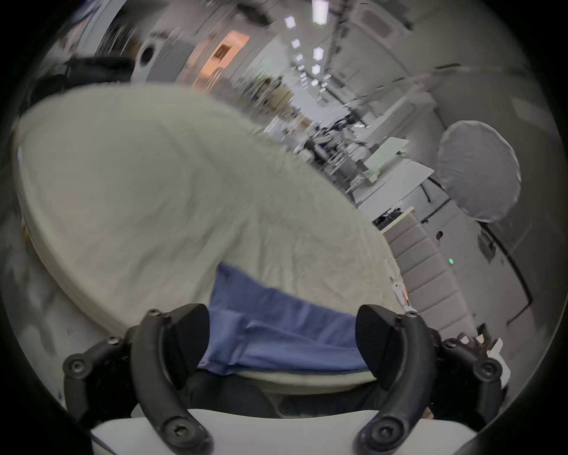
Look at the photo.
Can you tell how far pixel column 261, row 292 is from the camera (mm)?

Around 263mm.

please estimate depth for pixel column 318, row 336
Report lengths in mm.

About 277mm from the camera.

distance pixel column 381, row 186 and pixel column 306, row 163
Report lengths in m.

It comes to 3.040m.

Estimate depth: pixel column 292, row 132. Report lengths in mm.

Around 4787mm.

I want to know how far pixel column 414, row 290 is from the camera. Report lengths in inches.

Approximately 32.5in.

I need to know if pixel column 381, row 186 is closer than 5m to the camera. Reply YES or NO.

YES

